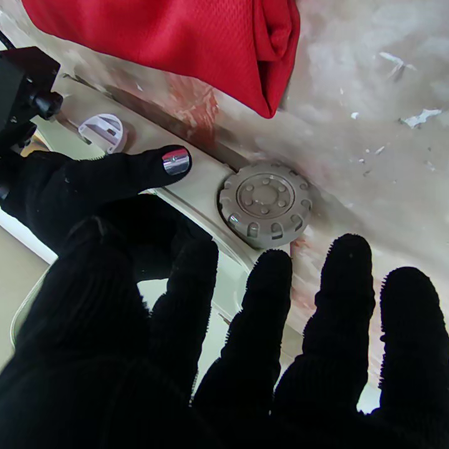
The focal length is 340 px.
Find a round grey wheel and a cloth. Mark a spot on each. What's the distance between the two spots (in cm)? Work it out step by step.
Round grey wheel: at (264, 197), depth ≈ 20.5 cm
Cloth: at (219, 41), depth ≈ 14.5 cm
Difference across the image ≈ 6.8 cm
Depth difference = 20.5 − 14.5 = 6.0 cm
Distance = √(difference across the image² + depth difference²) = √(6.8² + 6.0²) = 9.1 cm
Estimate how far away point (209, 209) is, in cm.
20.8
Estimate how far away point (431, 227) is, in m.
0.17
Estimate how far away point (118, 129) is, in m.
0.23
